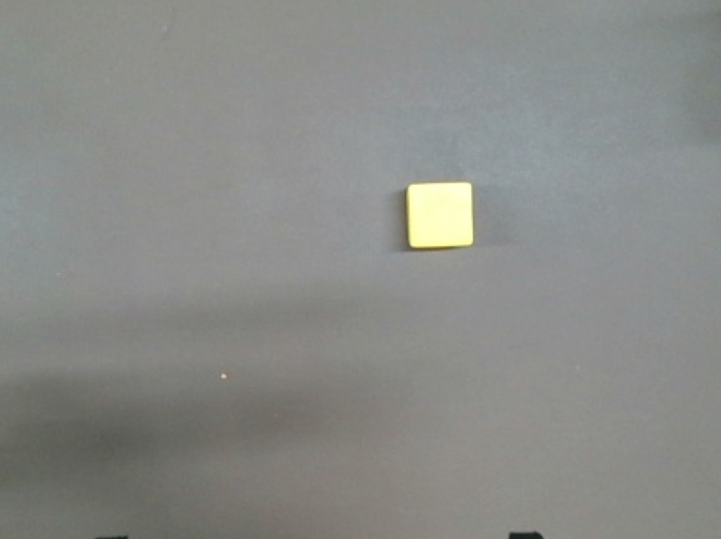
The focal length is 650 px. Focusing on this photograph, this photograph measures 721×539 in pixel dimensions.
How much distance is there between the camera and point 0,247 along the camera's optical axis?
1.887ft

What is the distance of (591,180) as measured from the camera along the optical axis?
0.546 m

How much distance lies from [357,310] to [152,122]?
239mm

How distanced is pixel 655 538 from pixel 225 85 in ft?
1.813

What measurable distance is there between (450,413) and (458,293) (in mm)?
108

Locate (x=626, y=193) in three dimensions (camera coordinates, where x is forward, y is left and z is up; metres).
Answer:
(0.546, -0.224, 0.063)

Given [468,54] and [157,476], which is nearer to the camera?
[468,54]

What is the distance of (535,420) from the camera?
0.564 m

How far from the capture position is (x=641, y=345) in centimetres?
55.5

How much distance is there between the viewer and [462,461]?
0.570 meters

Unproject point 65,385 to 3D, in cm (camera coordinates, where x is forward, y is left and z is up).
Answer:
(58.2, 27.0, -10.6)

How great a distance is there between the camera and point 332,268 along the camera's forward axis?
0.563 m

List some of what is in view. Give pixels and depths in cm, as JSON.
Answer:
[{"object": "yellow block", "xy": [438, 215], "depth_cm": 50.7}]

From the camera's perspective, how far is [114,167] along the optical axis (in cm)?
56.5

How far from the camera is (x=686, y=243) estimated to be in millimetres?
546

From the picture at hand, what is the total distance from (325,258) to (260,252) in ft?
0.187
